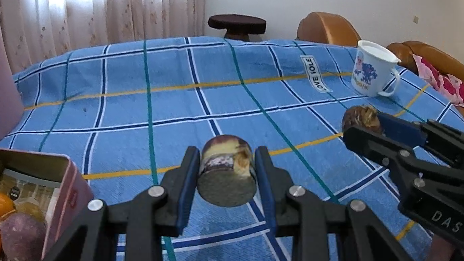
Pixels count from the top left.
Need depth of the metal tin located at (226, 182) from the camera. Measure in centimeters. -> Approximately 10.0 cm.
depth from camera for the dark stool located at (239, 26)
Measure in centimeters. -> It's roughly 191.4 cm from the lens.
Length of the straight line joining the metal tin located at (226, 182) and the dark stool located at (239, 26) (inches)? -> Looks like 77.7 in.
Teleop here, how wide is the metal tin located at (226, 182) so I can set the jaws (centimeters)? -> I'd put it at 2.9 cm.
